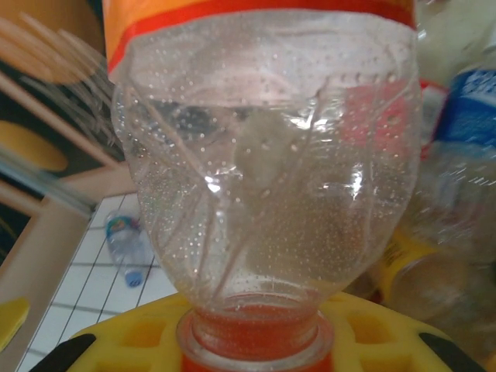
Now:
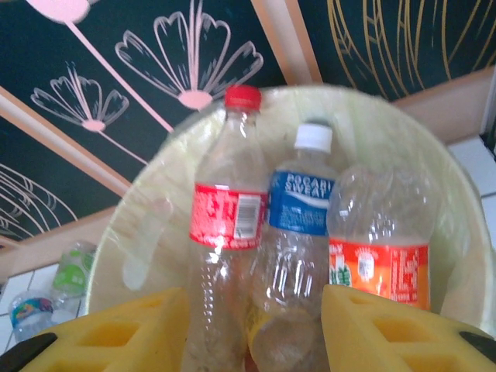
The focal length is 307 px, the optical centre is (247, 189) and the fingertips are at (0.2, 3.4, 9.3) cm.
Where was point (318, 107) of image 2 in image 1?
out of view
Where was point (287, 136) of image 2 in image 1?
[471, 44]
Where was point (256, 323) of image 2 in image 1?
[399, 258]
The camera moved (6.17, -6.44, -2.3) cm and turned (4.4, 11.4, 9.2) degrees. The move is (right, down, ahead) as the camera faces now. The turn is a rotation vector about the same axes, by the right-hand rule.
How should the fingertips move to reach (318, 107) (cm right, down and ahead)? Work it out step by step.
In image 1: out of view, so can't triangulate
Depth ≈ 24.4 cm
Right of the camera = (x - centre x) × depth / focal length = (318 - 247) × 24.4 / 307 = 5.6 cm
Down from the camera = (y - centre y) × depth / focal length = (107 - 189) × 24.4 / 307 = -6.5 cm
Offset = (right, down, depth) - fingertips = (5.6, -6.5, 24.4) - (0.2, 3.4, 9.3) = (5.4, -9.9, 15.1) cm
Would the fingertips close on that exact spot? no
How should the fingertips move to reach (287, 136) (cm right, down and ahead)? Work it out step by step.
In image 1: (471, 44)
Lens distortion: small
With the camera's turn undone = (471, 44) rotated by (-4.4, -11.4, -9.2) degrees = (363, 60)
Disparity in x = 363 - 287 = 76 px
Pixels from centre = 363 - 247 = 116 px
Depth = (focal length × move right - pixels from centre × move ahead) / disparity = (307 × 6.17 - 116 × (-2.3)) / 76 = (1894.19 - (-266.8)) / 76 = 2160.99 / 76 = 28.4 cm
Right of the camera = (x - centre x) × depth / focal length = (287 - 247) × 28.4 / 307 = 3.7 cm
Down from the camera = (y - centre y) × depth / focal length = (136 - 189) × 28.4 / 307 = -4.9 cm
Offset = (right, down, depth) - fingertips = (3.7, -4.9, 28.4) - (0.2, 3.4, 9.3) = (3.5, -8.3, 19.1) cm
Would the fingertips close on that exact spot? no
